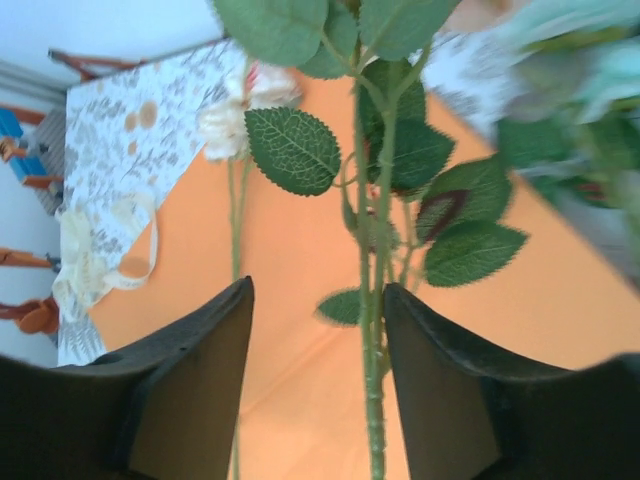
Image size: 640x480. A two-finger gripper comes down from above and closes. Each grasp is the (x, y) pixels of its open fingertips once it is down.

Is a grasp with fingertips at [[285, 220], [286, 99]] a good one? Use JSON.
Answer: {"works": true}

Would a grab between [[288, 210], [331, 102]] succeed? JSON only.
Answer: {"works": true}

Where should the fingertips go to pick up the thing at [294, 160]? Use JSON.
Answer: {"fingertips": [[293, 214], [330, 101]]}

